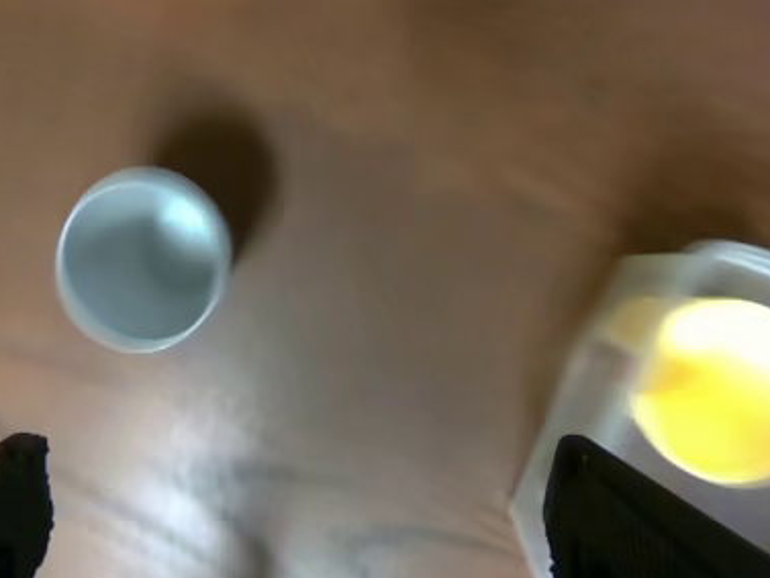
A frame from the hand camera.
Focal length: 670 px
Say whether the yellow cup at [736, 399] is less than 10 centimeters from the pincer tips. no
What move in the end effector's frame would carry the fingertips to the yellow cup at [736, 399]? 19.6 centimeters right / 11.8 centimeters down / 15.6 centimeters forward
